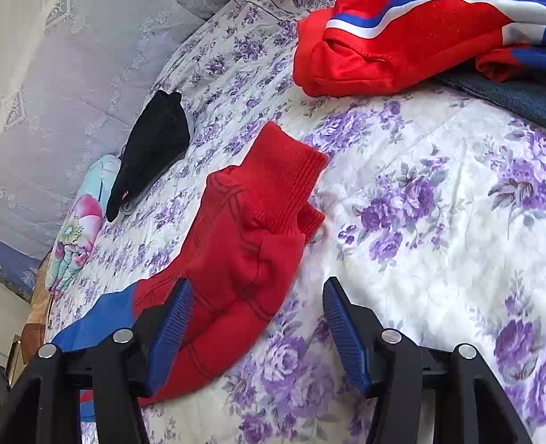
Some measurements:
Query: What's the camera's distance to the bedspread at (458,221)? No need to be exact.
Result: about 96 millimeters
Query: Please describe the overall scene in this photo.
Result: Several pieces of cloth lie on a white surface covered with a purple floral fabric. A crumpled red item with a blue portion is near the centre, with a black cloth and a pastel patterned cloth farther back and a red item with blue and white stripes at the upper right. Two dark gripper fingers reach in from the bottom edge.
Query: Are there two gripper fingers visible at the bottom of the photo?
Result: Yes, there are.
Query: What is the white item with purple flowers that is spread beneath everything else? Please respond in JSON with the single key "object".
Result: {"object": "floral fabric cover"}
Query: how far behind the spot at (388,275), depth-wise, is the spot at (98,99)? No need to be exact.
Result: about 638 millimeters
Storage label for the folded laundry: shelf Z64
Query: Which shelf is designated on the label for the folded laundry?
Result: The folded laundry is designated for shelf Z64.
